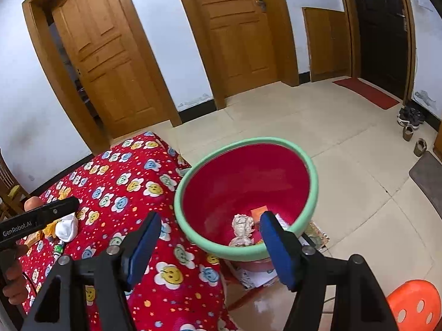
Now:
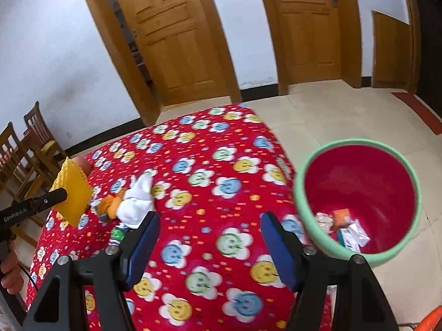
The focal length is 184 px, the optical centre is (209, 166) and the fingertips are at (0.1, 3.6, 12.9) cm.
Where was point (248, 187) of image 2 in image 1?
[131, 201]
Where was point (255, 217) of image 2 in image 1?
[133, 223]
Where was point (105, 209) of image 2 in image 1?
[50, 233]
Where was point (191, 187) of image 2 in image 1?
[100, 208]
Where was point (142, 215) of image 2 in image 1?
[70, 231]
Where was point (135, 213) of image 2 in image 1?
[65, 230]
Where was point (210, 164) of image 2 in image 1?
[113, 188]
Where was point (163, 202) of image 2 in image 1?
[84, 222]
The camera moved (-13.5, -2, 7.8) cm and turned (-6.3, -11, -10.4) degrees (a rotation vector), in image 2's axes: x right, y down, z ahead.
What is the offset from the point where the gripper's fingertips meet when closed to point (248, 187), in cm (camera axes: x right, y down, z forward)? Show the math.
In image 1: (131, 201)
Lens distortion: too large to triangulate
Depth by eye ≈ 24.7 cm
Right of the camera = (x - centre x) * depth / focal length = (248 - 209) * 24.7 / 184 = 5.2 cm
Down from the camera = (y - centre y) * depth / focal length = (187 - 166) * 24.7 / 184 = 2.8 cm
From the fingertips = (right, down, depth) - fingertips = (5.2, 2.8, 24.7) - (0.1, 3.6, 12.9) = (5.1, -0.8, 11.8) cm
Is that point where the fingertips would close? no
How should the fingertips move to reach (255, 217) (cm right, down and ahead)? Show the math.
In image 1: (133, 223)
Lens distortion: too large to triangulate
Depth by eye ≈ 21.2 cm
Right of the camera ≈ 5.6 cm
Down from the camera ≈ 6.1 cm
From the fingertips = (right, down, depth) - fingertips = (5.6, 6.1, 21.2) - (0.1, 3.6, 12.9) = (5.5, 2.5, 8.3) cm
Is that point where the fingertips would close? no
